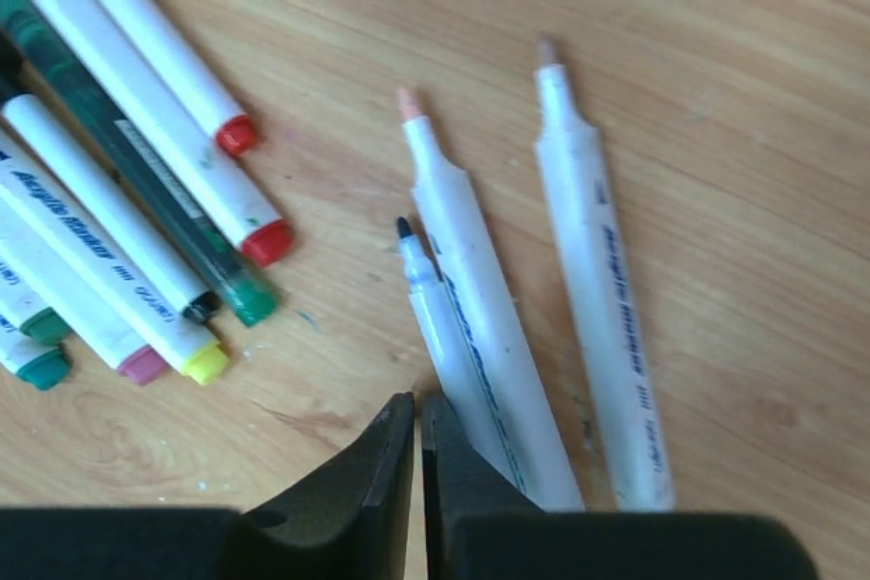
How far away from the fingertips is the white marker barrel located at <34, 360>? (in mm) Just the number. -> 112
